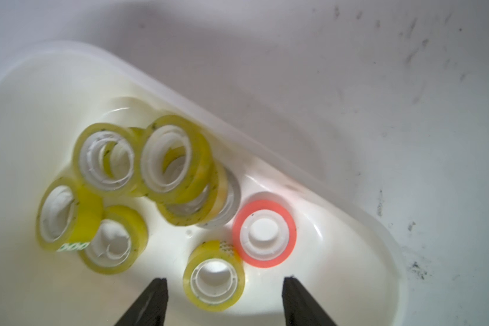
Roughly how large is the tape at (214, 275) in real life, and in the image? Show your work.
Real span ≈ 4.9 cm
Opposite edges: (183, 276), (244, 276)
Span in pixels = 244 - 183 = 61 px
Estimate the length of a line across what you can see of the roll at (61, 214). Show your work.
Real span ≈ 4.9 cm
Opposite edges: (38, 207), (99, 226)
Span in pixels = √((99 - 38)² + (226 - 207)²) = 64 px
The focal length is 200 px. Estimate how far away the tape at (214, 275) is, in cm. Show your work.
Depth = focal length × real span / span in pixels = 200 × 4.9 / 61 = 16.1 cm
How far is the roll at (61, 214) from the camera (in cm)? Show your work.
Depth = focal length × real span / span in pixels = 200 × 4.9 / 64 = 15.3 cm
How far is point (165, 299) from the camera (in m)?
0.095
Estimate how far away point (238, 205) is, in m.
0.168
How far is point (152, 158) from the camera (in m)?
0.123
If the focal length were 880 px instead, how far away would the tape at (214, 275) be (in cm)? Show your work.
Depth = focal length × real span / span in pixels = 880 × 4.9 / 61 = 70.7 cm
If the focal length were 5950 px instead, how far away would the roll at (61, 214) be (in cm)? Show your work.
Depth = focal length × real span / span in pixels = 5950 × 4.9 / 64 = 455.5 cm
